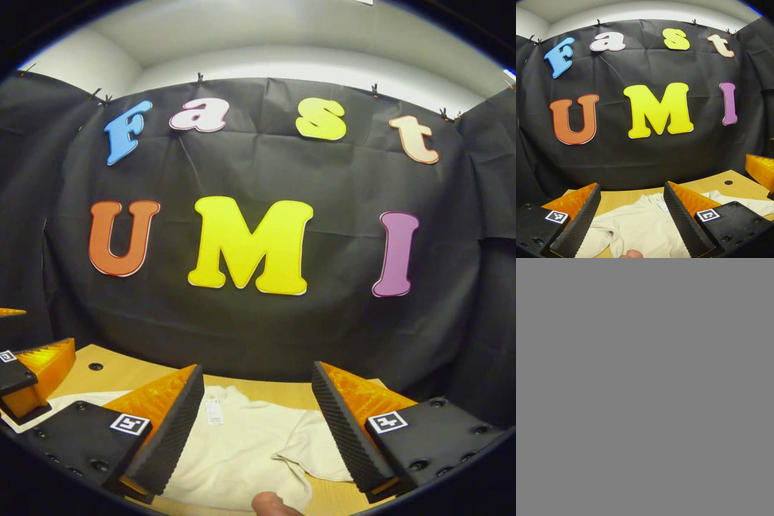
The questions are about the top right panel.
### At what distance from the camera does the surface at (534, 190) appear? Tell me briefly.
The distance between the lens and the surface at (534, 190) is 0.512 m.

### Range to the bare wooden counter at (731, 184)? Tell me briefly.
The depth of the bare wooden counter at (731, 184) is 0.541 m.

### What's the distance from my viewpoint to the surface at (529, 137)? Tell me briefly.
The range from the camera to the surface at (529, 137) is 0.543 m.

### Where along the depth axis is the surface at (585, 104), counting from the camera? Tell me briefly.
The camera sees the surface at (585, 104) at a depth of 0.616 m.

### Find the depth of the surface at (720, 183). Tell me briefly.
Measured from the camera, the surface at (720, 183) is 0.587 m away.

